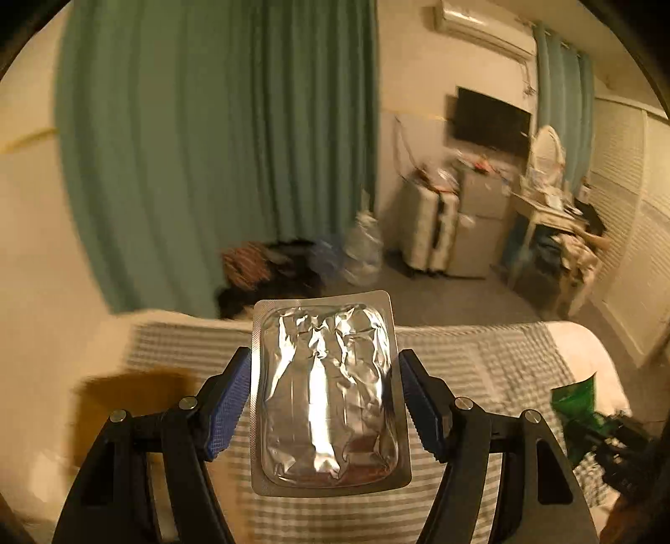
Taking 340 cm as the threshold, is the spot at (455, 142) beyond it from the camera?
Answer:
no
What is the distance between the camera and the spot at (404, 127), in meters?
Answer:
1.524 m
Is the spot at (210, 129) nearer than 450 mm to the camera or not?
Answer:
no
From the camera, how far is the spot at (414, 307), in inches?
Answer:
59.5 in
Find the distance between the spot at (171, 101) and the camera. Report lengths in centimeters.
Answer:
67.9 cm
